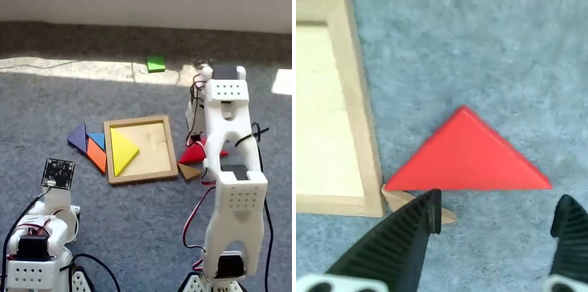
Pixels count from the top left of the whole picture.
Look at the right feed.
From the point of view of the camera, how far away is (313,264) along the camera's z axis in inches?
8.50

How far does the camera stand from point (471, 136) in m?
0.14

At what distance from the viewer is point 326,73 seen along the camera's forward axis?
0.14m

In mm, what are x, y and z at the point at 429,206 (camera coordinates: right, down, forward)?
(-5, 25, 113)

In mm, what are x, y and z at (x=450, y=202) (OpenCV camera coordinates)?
(6, 36, 174)

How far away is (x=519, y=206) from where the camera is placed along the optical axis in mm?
170

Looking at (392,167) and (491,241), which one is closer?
(392,167)

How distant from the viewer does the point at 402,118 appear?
0.485 feet

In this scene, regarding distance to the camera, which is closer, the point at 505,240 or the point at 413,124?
the point at 413,124

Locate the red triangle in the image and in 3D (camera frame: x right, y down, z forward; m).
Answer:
[466,158], at (0.013, 0.007, 0.147)

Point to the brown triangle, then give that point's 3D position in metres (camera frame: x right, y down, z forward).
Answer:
(396, 198), at (-0.027, 0.031, 0.165)

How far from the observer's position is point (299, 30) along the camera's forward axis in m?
0.13

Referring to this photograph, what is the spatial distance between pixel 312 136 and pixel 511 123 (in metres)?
0.11

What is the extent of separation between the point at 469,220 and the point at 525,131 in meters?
0.07

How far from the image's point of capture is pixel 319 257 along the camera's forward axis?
211 millimetres

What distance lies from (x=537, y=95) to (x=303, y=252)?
19.8 cm

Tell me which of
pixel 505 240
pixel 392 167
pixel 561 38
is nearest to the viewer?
pixel 561 38

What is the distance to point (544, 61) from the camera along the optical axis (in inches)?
4.98
